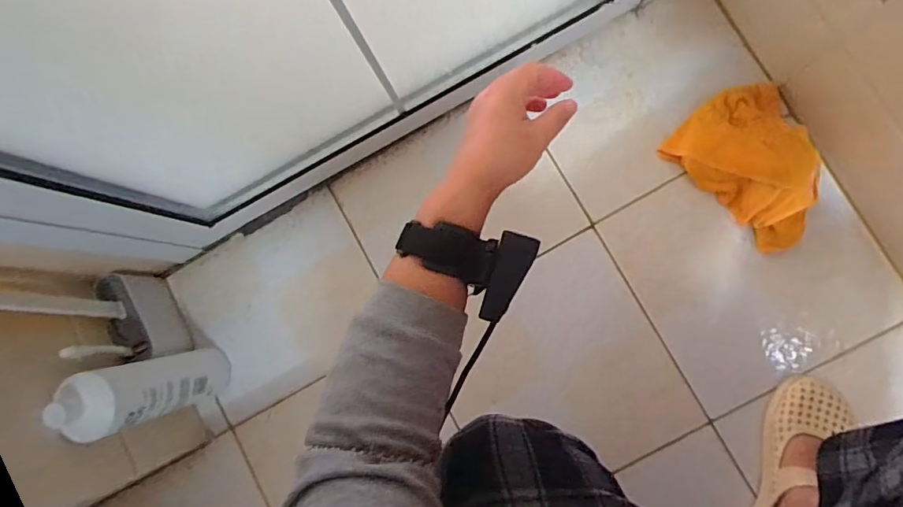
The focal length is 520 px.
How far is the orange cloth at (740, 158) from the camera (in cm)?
66.6
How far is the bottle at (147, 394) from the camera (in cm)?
68.7
